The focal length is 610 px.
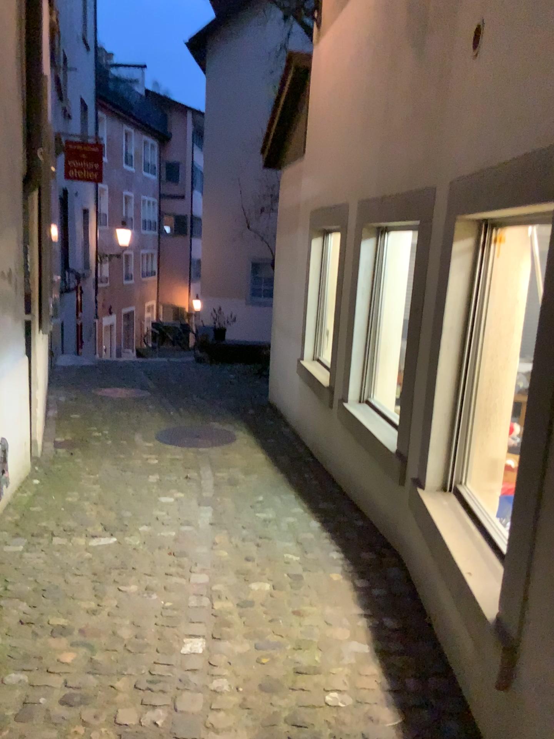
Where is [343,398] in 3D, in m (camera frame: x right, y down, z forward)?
(0.46, 0.25, 4.17)

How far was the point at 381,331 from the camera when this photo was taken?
3760 millimetres

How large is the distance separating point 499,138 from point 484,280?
699mm

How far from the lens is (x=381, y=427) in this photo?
3410 millimetres

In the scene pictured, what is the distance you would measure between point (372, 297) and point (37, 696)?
2848mm

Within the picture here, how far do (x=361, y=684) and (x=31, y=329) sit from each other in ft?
9.69

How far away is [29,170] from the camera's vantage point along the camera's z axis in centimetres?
378

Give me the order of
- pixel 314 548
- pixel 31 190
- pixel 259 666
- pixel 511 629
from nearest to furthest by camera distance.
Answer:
1. pixel 511 629
2. pixel 259 666
3. pixel 314 548
4. pixel 31 190

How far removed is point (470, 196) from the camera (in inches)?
87.0

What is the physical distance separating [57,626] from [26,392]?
79.4 inches

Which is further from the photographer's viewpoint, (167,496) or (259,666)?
(167,496)

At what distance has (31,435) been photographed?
4031mm

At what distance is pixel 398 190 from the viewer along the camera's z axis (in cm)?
316

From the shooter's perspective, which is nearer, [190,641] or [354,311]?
[190,641]

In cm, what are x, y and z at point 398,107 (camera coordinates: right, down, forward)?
(64, -133, 316)

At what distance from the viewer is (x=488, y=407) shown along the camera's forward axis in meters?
2.54

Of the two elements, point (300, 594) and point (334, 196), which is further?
point (334, 196)

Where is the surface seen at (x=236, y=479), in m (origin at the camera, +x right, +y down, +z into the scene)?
(-0.27, 0.79, 4.09)

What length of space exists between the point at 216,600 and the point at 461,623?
101 centimetres

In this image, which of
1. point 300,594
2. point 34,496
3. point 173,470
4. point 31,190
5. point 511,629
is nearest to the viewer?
point 511,629

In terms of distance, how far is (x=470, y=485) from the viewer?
7.95 ft

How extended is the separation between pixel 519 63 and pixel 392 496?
206cm

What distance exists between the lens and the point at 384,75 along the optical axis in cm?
340
